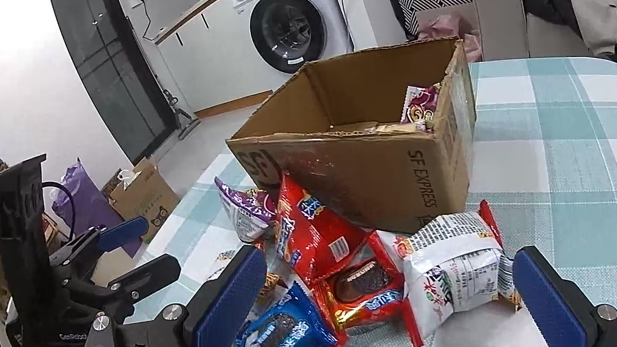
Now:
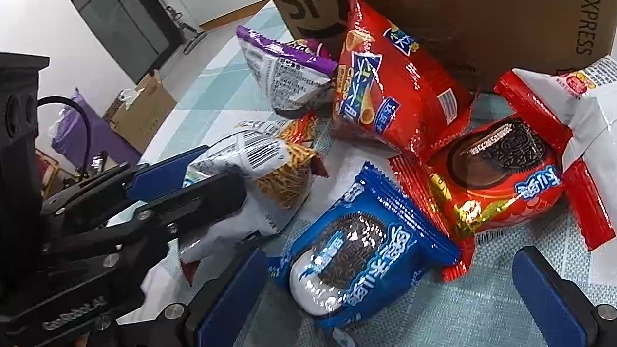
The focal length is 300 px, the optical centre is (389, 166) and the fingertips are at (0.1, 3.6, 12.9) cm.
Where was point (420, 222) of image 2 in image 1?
[317, 320]
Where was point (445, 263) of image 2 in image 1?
[330, 344]
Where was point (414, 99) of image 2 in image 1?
[311, 249]
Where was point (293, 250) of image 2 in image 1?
[249, 330]
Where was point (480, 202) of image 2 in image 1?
[344, 311]
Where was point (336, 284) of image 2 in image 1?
out of view
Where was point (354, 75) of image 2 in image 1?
[281, 230]
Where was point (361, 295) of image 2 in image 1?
out of view
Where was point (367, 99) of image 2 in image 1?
[287, 247]
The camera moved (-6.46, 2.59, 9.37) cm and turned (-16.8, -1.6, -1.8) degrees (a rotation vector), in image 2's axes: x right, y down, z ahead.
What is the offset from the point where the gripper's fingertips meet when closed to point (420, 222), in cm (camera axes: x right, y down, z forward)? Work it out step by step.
In image 1: (317, 320)
Lens distortion: too large to triangulate
Estimated depth ≈ 12.8 cm
Right of the camera = (x − centre x) × depth / focal length = (420 − 389) × 12.8 / 300 = 1.3 cm
Down from the camera = (y − centre y) × depth / focal length = (222 − 166) × 12.8 / 300 = 2.4 cm
From the fingertips = (right, down, depth) − fingertips = (1.3, 2.4, 12.8) − (0.1, 3.6, 12.9) = (1.2, -1.2, -0.1) cm
Between the fingers? maybe
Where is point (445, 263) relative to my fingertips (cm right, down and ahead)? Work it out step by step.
In image 1: (330, 344)
Lens distortion: too large to triangulate
Estimated depth ≈ 12.2 cm
Right of the camera ≈ 2.4 cm
Down from the camera ≈ 4.2 cm
From the fingertips = (right, down, depth) − fingertips = (2.4, 4.2, 12.2) − (0.1, 3.6, 12.9) = (2.3, 0.6, -0.7) cm
Between the fingers? maybe
